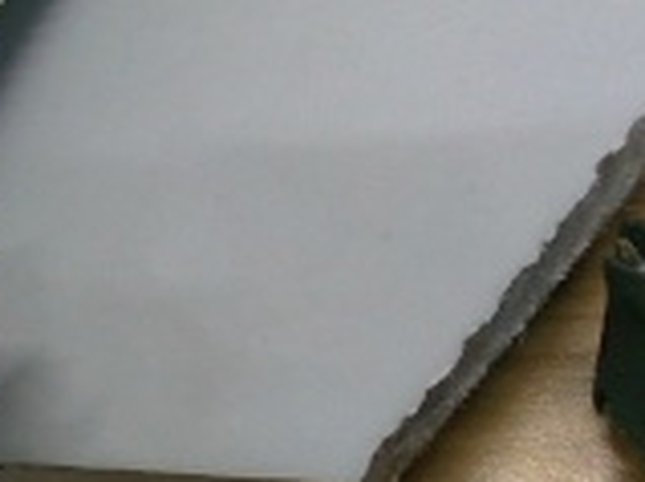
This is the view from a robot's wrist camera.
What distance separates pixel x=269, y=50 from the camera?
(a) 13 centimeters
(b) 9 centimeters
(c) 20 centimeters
(a) 13 centimeters
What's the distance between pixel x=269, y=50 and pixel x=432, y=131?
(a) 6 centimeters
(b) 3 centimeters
(b) 3 centimeters
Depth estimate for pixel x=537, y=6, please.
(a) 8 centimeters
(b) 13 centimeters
(b) 13 centimeters
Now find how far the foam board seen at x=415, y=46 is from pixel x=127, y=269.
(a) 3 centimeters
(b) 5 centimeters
(b) 5 centimeters
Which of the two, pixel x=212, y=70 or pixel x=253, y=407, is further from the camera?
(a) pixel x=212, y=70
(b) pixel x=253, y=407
(a) pixel x=212, y=70
